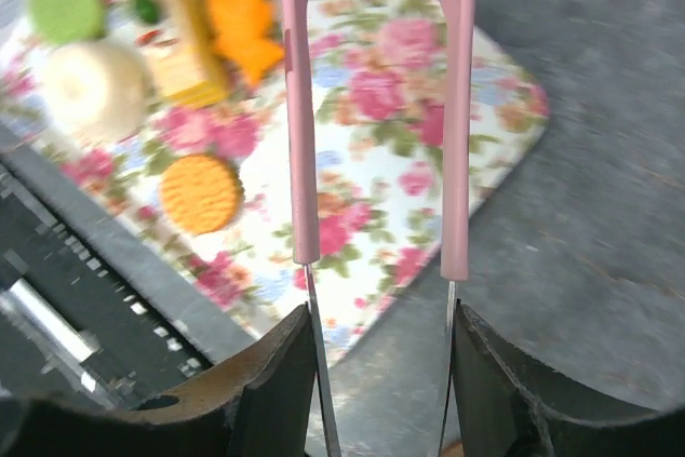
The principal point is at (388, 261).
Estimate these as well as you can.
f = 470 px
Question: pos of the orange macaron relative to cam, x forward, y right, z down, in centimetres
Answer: (27.5, -11.1, -4.0)

